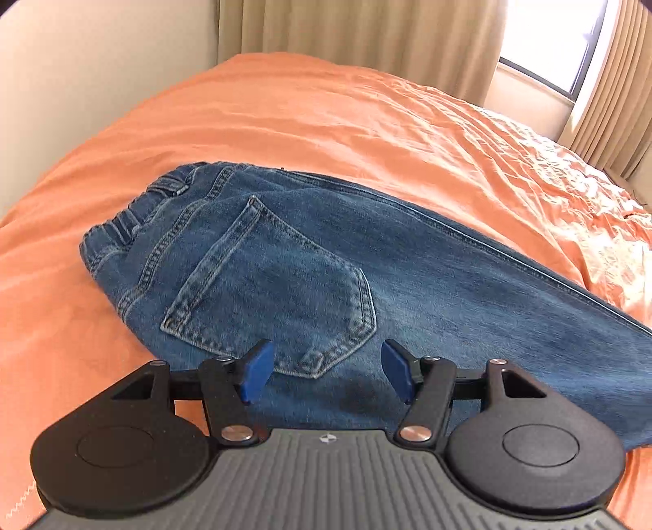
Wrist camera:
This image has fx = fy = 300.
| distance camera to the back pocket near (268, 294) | 0.234 m |
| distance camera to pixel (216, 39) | 1.185 m |
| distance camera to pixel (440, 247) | 0.316 m |
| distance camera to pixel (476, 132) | 0.617 m |
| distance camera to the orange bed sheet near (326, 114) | 0.503 m |
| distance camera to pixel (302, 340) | 0.219 m |
